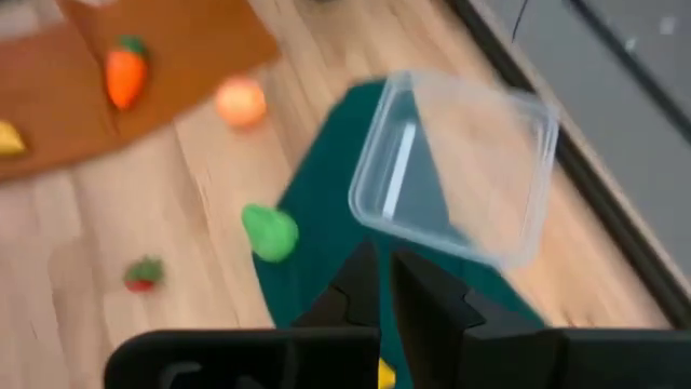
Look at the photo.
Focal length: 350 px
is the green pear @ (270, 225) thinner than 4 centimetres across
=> no
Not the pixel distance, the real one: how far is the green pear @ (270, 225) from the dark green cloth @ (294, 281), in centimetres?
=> approx 6.5 centimetres
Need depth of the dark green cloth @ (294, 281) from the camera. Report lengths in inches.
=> Approximately 14.1 inches.
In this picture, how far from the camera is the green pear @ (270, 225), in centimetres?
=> About 34.2 centimetres.
